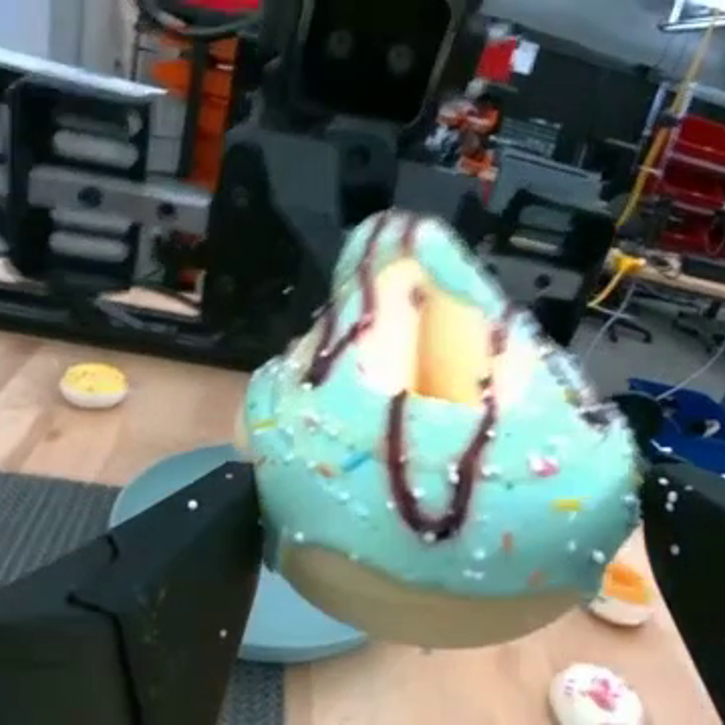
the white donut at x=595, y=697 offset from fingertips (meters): 0.09 right / 0.22 down / 0.16 forward
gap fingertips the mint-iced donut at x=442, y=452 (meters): 0.02
